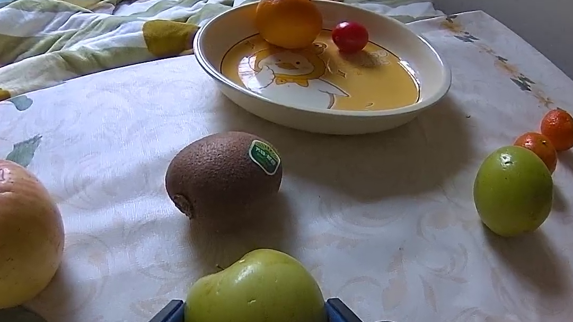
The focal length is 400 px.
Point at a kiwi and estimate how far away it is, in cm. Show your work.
Pixel: (223, 179)
Edge pixels: (165, 186), (281, 165)
Size in the image = sqrt((281 - 165)^2 + (186 - 165)^2) = 118 px
True size: about 5.9 cm
Distance from the camera = focal length * true size / size in the image = 400 * 5.9 / 118 = 20.0 cm
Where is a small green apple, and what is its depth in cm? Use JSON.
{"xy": [255, 318], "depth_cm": 12.0}
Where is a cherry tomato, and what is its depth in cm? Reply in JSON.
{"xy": [350, 36], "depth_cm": 30.8}
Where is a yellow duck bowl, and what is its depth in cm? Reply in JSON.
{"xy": [426, 104], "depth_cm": 22.8}
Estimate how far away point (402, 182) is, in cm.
23.2
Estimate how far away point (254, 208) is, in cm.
19.3
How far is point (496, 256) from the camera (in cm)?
19.9
